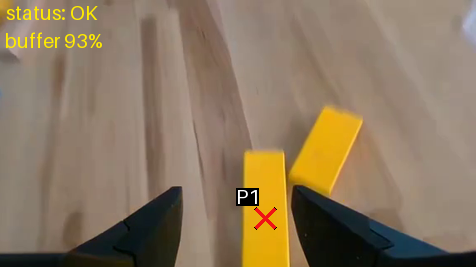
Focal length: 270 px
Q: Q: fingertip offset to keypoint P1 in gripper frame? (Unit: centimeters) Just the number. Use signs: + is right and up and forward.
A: (2.2, -4.8, 5.3)
